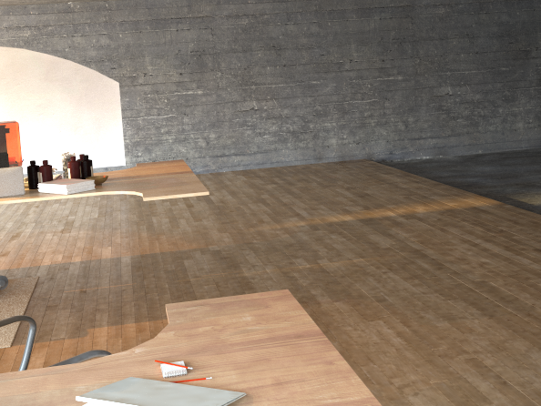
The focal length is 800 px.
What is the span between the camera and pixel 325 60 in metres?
11.6

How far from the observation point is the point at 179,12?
11.1m

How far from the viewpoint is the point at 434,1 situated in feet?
38.7

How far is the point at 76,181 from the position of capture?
16.6 feet

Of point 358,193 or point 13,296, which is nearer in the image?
point 13,296

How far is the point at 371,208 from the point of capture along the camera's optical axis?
7.91m

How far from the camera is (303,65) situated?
11567 mm

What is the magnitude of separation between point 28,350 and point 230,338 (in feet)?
2.84

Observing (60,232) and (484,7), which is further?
(484,7)

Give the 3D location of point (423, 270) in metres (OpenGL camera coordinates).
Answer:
(1.03, -0.45, -5.45)

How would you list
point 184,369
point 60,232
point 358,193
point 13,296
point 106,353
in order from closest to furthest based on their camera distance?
point 184,369 < point 106,353 < point 13,296 < point 60,232 < point 358,193

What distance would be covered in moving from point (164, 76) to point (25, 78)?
1.93 m

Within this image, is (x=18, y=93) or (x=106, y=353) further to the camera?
(x=18, y=93)

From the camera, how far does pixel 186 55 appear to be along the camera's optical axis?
1124cm

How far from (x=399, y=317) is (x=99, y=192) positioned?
195 cm

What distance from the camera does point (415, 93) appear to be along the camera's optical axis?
11949 mm

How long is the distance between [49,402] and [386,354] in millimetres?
2457

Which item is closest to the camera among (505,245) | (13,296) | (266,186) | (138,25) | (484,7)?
(13,296)

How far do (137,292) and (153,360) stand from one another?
3507 millimetres

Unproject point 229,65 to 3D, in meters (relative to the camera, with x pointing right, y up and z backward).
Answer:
(-0.58, 1.96, -11.37)

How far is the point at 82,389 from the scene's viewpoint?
1.84 metres

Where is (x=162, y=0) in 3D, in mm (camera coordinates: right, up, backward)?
(-1512, 2832, -11059)

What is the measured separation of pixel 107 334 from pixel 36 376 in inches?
107
